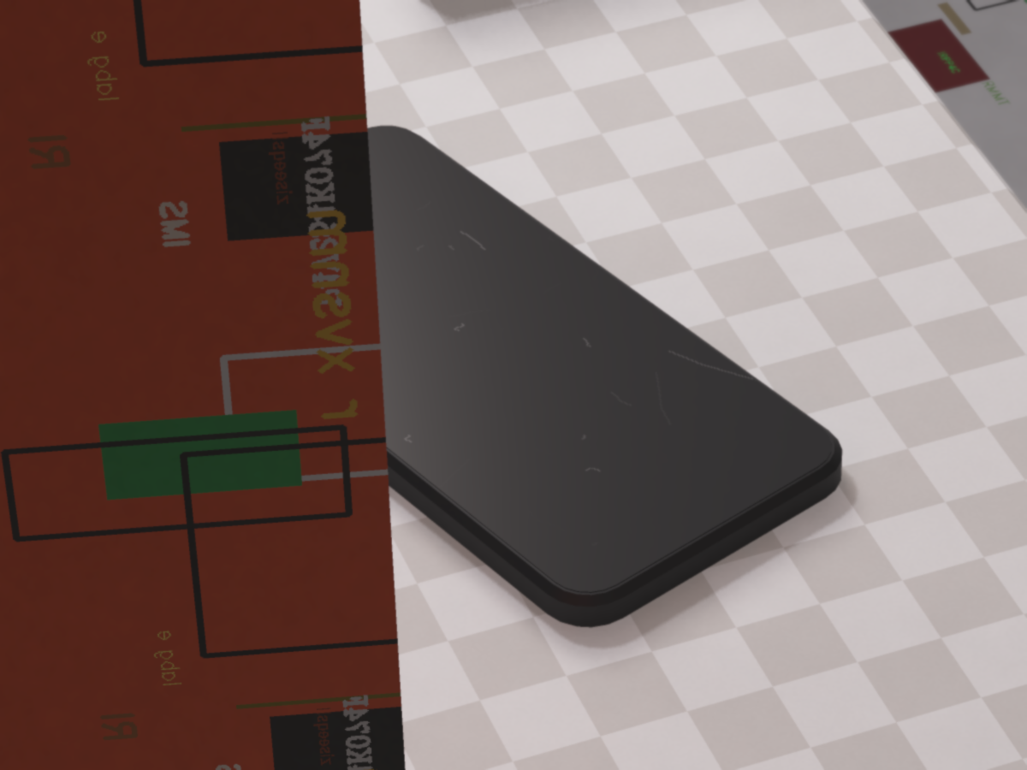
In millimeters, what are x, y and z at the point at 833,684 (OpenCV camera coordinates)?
(56, 53, 727)

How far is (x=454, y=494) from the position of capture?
75.6 cm

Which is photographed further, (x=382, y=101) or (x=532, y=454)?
(x=382, y=101)

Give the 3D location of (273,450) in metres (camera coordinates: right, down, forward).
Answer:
(-0.025, 0.007, 0.428)

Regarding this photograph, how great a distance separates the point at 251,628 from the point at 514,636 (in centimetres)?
29.6

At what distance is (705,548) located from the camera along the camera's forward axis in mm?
745

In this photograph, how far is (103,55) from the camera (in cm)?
39.5

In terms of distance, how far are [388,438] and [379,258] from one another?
54 millimetres

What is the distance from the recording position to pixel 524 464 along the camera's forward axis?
76.2cm

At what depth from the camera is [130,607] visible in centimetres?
44.1

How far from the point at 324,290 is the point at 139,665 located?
5.5 centimetres

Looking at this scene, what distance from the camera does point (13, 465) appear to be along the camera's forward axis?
1.400 ft

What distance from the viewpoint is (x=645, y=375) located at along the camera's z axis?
781 mm

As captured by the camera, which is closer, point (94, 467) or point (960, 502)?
point (94, 467)

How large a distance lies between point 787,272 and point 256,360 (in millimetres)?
405

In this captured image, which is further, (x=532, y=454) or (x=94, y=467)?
(x=532, y=454)

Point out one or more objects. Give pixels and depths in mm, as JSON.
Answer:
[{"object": "phone", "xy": [564, 403], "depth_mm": 775}]

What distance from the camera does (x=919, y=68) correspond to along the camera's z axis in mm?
2395
